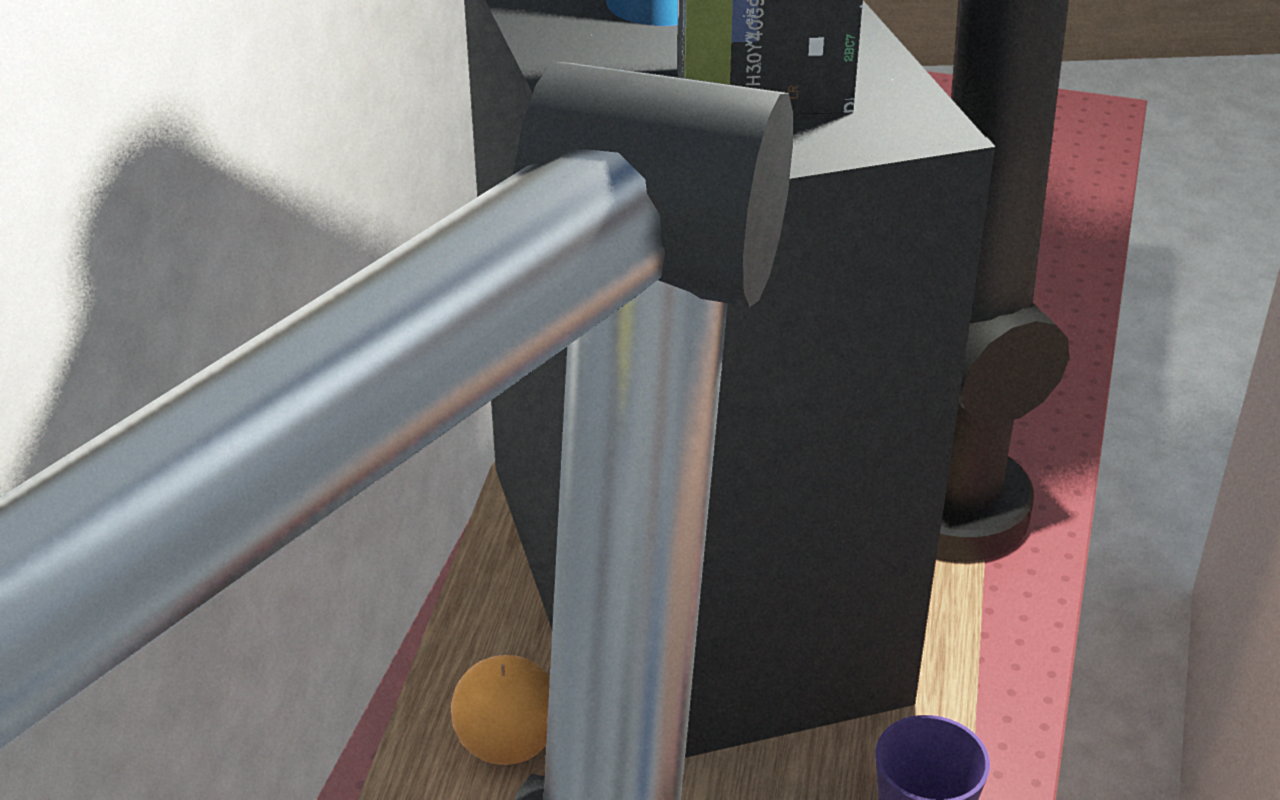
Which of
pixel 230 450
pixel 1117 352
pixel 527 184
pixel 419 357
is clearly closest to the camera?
pixel 230 450

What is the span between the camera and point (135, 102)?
145.8 cm

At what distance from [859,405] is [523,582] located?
418 mm

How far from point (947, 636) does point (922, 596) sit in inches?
5.70

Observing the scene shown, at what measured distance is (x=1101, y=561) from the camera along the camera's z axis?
8.484 ft

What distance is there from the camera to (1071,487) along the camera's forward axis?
1544mm

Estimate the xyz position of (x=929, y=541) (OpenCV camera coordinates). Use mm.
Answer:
(203, 99, 1236)

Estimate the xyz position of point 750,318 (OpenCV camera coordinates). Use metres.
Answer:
(0.067, -0.049, 1.067)

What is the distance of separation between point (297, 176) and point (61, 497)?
113.5cm

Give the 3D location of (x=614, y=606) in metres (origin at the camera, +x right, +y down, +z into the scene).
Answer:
(-0.014, 0.112, 0.950)

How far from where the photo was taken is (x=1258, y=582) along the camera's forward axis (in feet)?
6.168

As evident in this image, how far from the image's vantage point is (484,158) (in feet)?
4.326

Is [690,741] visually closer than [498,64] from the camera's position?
No

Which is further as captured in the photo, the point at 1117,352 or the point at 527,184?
the point at 1117,352

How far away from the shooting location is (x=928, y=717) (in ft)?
3.991

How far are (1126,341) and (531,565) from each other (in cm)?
183.0

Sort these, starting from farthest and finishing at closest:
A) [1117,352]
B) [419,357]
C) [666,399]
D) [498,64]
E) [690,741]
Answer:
1. [1117,352]
2. [690,741]
3. [498,64]
4. [666,399]
5. [419,357]

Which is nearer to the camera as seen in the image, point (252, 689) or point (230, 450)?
point (230, 450)

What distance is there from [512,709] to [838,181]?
46.5 centimetres

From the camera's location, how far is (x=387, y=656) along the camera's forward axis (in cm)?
230.1

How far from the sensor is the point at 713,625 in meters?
1.224

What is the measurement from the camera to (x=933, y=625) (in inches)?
55.50

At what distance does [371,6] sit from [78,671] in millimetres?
1320
